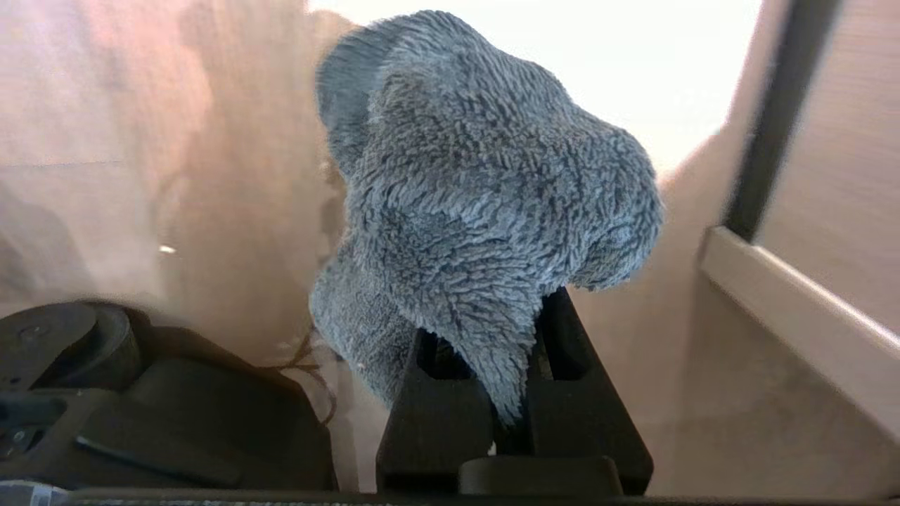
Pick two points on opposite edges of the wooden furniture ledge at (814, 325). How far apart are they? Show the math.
Actual size: about 6.4 cm
Opposite edges: (792, 351), (840, 297)
Apparent size = sqrt((840 - 792)^2 + (351 - 297)^2) = 72 px
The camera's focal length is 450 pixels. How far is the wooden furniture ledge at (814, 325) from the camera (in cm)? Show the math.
Depth = focal length * actual size / apparent size = 450 * 6.4 / 72 = 40.0 cm
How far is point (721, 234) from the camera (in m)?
0.503
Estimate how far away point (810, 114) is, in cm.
39.7
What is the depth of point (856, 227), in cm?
36.3
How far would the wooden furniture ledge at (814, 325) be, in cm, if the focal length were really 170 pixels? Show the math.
Depth = focal length * actual size / apparent size = 170 * 6.4 / 72 = 15.1 cm
